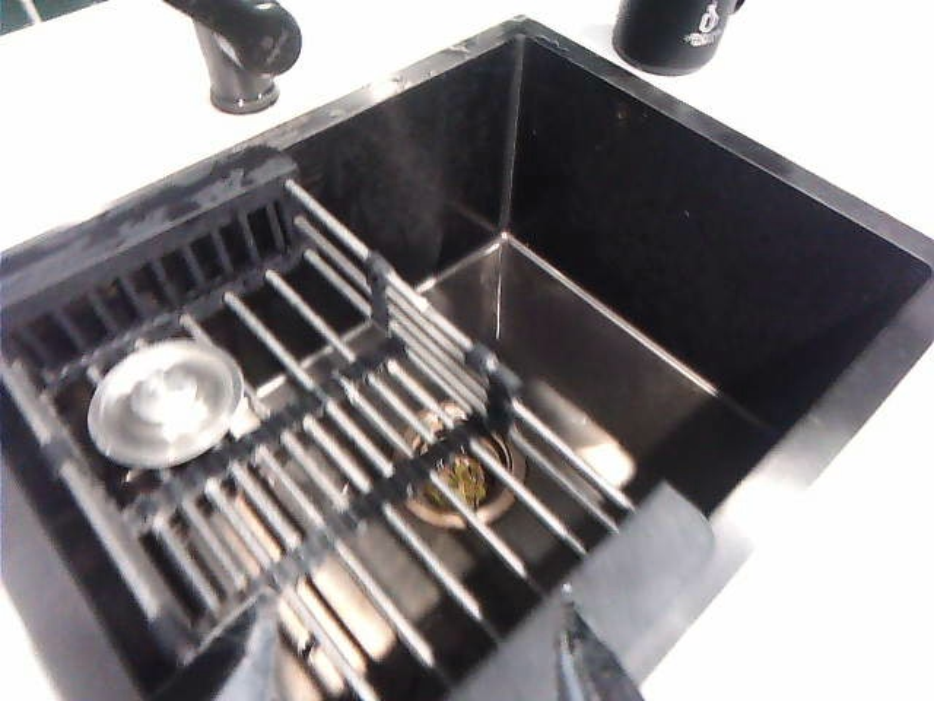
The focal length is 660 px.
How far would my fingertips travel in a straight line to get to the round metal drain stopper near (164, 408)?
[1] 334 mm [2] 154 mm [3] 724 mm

1

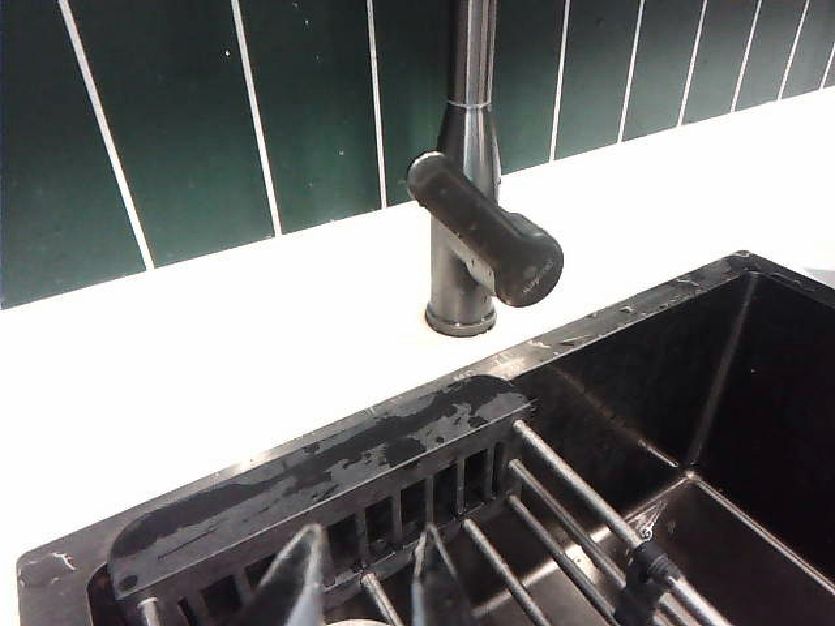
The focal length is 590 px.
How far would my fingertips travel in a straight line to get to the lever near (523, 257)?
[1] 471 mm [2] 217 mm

2

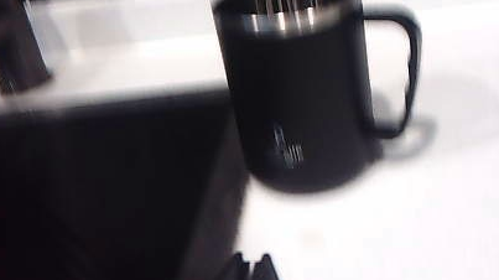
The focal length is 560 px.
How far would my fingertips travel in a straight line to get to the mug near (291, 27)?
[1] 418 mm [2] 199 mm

2

